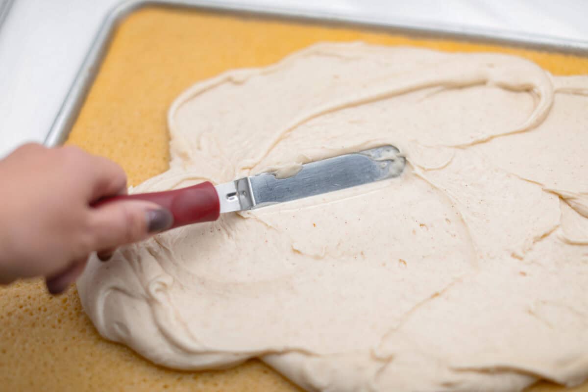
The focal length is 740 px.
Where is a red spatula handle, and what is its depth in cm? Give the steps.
Pixel: (181, 203)
Edges: (94, 203), (220, 207)
Apparent size = sqrt((220 - 94)^2 + (207 - 203)^2) = 126 px
True size: about 7.1 cm
Distance from the camera = focal length * true size / apparent size = 740 * 7.1 / 126 = 41.7 cm
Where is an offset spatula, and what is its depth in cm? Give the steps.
Pixel: (275, 188)
Edges: (96, 204), (404, 159)
Apparent size = sqrt((404 - 96)^2 + (204 - 159)^2) = 311 px
True size: about 19.5 cm
Distance from the camera = focal length * true size / apparent size = 740 * 19.5 / 311 = 46.4 cm
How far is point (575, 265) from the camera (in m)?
0.440
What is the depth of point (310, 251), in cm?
45.1
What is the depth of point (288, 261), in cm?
44.9
